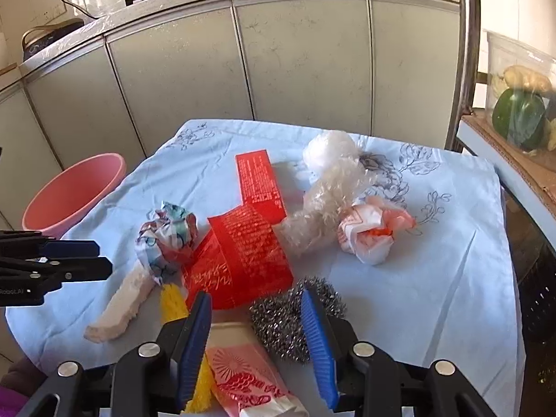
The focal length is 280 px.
Q1. How wide does the hand have to open to take the colourful wrapper near column 164, row 243?
[A] 12.9 cm
[B] 6.6 cm
A1. B

Q2. How far away does the white tissue ball sit from the point where this was shot?
[A] 53.3 cm
[B] 16.9 cm
[C] 94.8 cm
[D] 30.0 cm
A2. D

Q3. How far off is the colourful wrapper near column 164, row 243 from the white tissue ball near column 329, row 146?
[A] 11.5 cm
[B] 6.5 cm
[C] 20.3 cm
[D] 35.8 cm
A3. C

